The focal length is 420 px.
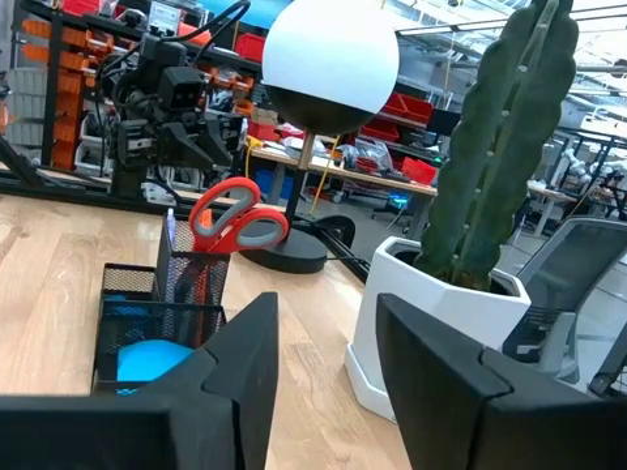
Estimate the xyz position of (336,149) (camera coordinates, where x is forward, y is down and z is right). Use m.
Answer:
(2.677, -0.537, 0.137)

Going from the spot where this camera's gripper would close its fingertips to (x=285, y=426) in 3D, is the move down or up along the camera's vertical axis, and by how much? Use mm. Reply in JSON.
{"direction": "down", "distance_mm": 136}

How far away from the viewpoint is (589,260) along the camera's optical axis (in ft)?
4.868

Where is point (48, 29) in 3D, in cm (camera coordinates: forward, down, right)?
(210.3, -107.8, -138.6)

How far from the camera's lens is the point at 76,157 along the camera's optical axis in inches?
87.60

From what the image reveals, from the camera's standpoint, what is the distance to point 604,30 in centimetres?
451.3

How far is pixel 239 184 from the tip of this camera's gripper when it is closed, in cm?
22.2

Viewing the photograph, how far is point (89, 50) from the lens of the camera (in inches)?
81.93

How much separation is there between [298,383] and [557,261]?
1.329 m

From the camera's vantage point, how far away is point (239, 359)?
6.8 cm

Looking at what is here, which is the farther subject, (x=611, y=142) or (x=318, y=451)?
(x=611, y=142)

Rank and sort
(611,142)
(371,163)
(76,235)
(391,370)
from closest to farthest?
1. (391,370)
2. (76,235)
3. (371,163)
4. (611,142)

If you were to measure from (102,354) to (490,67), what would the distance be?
37.9cm

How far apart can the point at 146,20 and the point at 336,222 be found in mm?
1758

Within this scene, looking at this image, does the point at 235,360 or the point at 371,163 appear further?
the point at 371,163

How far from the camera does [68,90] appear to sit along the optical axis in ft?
7.260

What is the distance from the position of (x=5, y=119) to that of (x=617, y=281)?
5.442 m

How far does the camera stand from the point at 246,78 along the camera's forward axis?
2238mm

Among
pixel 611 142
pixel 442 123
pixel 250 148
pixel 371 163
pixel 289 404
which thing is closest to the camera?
pixel 289 404

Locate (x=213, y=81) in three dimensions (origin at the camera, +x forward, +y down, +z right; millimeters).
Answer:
(2088, -770, -505)

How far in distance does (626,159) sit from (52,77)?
5.564 metres

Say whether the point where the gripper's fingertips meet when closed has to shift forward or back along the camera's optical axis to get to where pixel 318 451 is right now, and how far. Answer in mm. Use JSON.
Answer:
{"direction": "forward", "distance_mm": 215}

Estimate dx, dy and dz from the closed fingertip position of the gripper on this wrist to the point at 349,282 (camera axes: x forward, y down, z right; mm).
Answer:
(557, 56, 52)

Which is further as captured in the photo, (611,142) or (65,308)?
(611,142)

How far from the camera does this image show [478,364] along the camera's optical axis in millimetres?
69

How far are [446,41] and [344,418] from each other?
535.7 cm

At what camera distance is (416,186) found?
274.9cm
